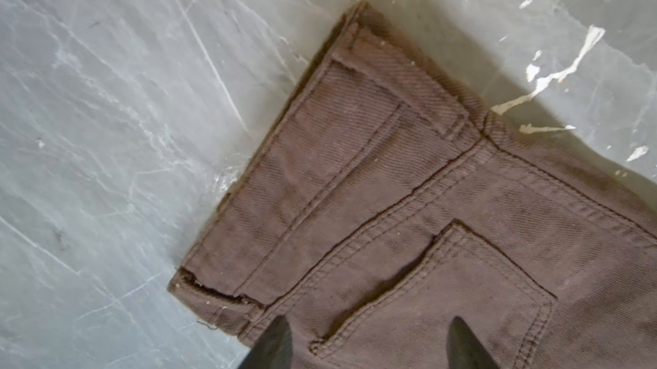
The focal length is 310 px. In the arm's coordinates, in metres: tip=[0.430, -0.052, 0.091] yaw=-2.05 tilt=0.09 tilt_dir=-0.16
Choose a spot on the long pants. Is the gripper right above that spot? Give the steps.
Long pants: pixel (395, 187)
Spot straight below the gripper: (365, 206)
Error right in the picture ~ 0.015 m
Error up in the picture ~ 0.011 m
Picture right, in the arm's axes = (cos(yaw), sin(yaw)) = (cos(-2.05), sin(-2.05)) = (-0.461, -0.887)
Picture up, in the arm's axes = (-sin(yaw), cos(yaw)) = (0.887, -0.461)
Move = error right * picture right + error up * picture up = 0.015 * (-0.461, -0.887) + 0.011 * (0.887, -0.461) = (0.003, -0.018) m
Goal = tip + move = (0.430, -0.052) + (0.003, -0.018) = (0.433, -0.070) m
Length of the move = sqrt(0.003**2 + (-0.018)**2) = 0.018 m
Lined up (within 0.02 m)? 0.018 < 0.02, so yes
